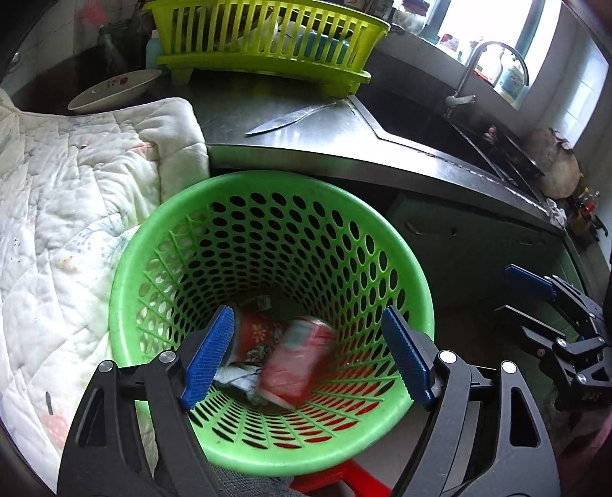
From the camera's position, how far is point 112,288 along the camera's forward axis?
0.124m

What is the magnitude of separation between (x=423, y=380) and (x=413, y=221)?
326 millimetres

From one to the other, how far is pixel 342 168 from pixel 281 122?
95mm

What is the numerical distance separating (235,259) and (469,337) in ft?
2.910

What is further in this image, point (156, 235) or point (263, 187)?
point (263, 187)

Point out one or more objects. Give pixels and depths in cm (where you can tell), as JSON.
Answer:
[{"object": "bowl", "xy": [115, 88]}, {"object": "green perforated basket", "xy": [417, 291], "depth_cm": 20.1}, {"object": "red can", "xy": [295, 367], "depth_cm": 25.9}, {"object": "knife", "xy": [291, 119], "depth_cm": 27.0}, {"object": "yellow-green dish rack", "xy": [268, 42]}, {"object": "white quilt", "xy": [69, 199]}]

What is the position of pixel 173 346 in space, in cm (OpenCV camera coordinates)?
(-13.8, 10.2, 19.9)

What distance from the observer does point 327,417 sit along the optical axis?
0.578ft

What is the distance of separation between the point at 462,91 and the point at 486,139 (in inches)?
10.16

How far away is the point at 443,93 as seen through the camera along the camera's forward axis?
0.595 metres

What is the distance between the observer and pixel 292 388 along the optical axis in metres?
0.248

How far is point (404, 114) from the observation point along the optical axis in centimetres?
60.6

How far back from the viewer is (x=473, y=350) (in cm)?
67.1

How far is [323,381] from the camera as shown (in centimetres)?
27.4

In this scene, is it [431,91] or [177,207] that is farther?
[431,91]

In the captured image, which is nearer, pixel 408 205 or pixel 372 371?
pixel 372 371

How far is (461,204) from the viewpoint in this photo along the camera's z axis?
33.7 centimetres

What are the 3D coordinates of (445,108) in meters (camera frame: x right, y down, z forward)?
(0.491, -0.498, 0.629)
